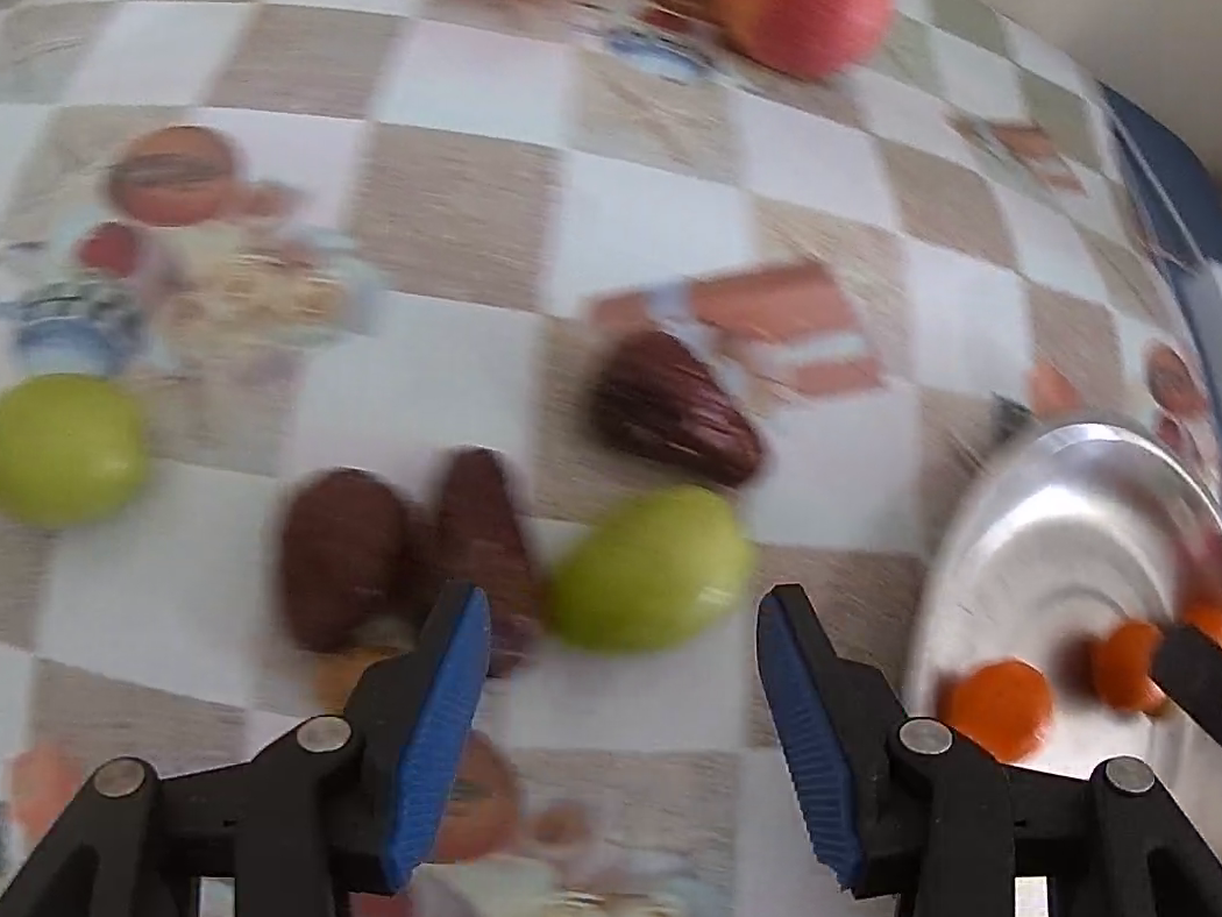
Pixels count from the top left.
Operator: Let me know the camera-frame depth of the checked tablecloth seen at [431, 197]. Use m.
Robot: 0.217 meters
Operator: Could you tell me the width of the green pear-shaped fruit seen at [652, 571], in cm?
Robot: 3.8 centimeters
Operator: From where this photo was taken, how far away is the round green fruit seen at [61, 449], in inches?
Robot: 5.2 inches
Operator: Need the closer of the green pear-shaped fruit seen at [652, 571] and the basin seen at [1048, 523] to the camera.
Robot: the green pear-shaped fruit
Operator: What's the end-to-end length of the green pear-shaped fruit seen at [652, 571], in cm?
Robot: 5.3 centimeters
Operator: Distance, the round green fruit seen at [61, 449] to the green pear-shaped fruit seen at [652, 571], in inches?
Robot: 5.8 inches
